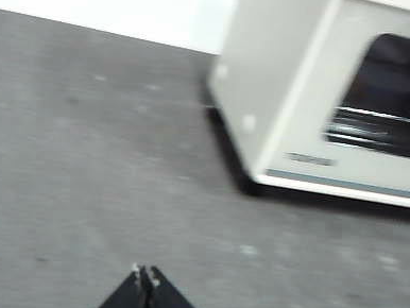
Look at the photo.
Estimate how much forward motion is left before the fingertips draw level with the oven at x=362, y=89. Approx. 24.8 centimeters.
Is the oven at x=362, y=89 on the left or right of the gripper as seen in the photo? Right, no doubt.
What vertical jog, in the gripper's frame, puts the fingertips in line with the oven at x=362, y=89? Looks like 1.3 centimeters up.
